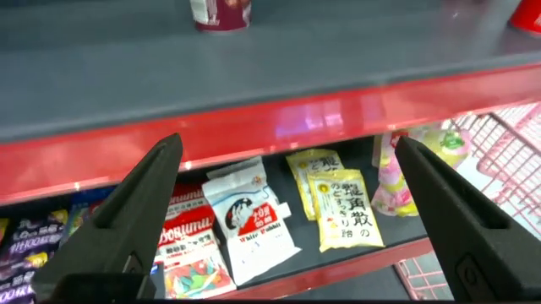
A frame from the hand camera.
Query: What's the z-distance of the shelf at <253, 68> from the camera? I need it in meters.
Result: 0.243
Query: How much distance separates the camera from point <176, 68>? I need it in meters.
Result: 0.248
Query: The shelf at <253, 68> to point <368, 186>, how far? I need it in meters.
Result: 0.505
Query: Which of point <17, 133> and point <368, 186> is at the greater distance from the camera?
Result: point <368, 186>
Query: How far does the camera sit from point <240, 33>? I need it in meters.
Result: 0.297
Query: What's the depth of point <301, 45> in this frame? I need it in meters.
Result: 0.273
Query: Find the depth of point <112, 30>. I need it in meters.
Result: 0.314
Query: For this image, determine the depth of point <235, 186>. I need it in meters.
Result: 0.604
